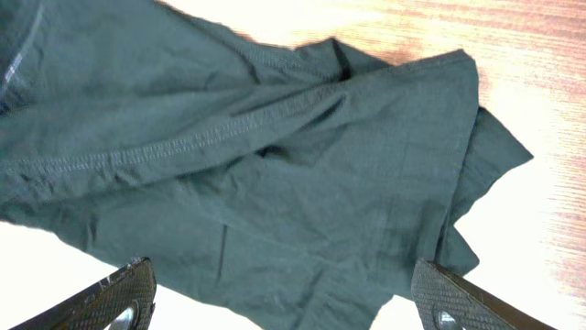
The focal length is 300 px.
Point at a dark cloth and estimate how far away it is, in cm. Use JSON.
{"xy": [277, 168], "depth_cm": 24.6}
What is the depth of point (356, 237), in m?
0.260
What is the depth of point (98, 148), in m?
0.222
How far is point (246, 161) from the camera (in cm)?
24.8
